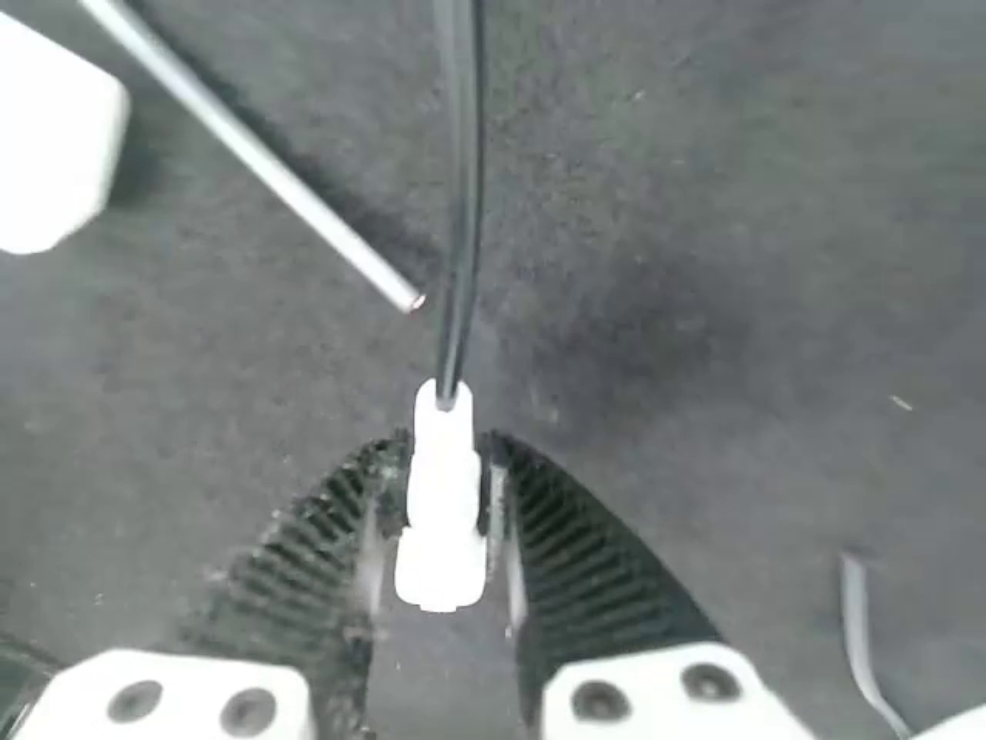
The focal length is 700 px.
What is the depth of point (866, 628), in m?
0.19
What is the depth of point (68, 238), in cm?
14.3
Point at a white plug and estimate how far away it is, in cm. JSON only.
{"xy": [442, 517], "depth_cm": 12.2}
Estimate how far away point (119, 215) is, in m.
0.14
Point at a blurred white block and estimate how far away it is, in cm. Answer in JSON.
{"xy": [43, 137], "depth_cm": 11.5}
